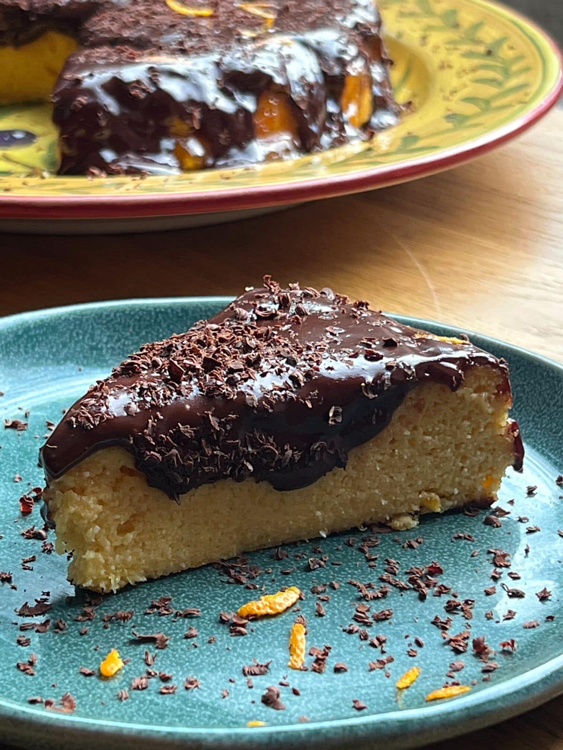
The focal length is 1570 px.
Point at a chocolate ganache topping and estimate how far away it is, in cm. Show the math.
Pixel: (262, 392)
Endpoints: (41, 452), (491, 355)
Span in pixels = √((491 − 41)² + (452 − 355)²) = 460 px
Actual span ≈ 9.8 cm
Depth = focal length × actual span ÷ span in pixels = 1570 × 9.8 ÷ 460 = 33.4 cm
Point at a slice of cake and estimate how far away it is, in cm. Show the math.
Pixel: (273, 438)
Endpoints: (48, 487), (506, 386)
Span in pixels = √((506 − 48)² + (487 − 386)²) = 469 px
Actual span ≈ 10.0 cm
Depth = focal length × actual span ÷ span in pixels = 1570 × 10.0 ÷ 469 = 33.5 cm
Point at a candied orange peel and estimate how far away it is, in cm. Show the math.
Pixel: (270, 603)
Endpoints: (238, 614), (300, 593)
Span in pixels = √((300 − 238)² + (614 − 593)²) = 65 px
Actual span ≈ 1.3 cm
Depth = focal length × actual span ÷ span in pixels = 1570 × 1.3 ÷ 65 = 31.4 cm
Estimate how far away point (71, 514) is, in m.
0.318
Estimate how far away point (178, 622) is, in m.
0.309
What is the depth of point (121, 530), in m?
0.327
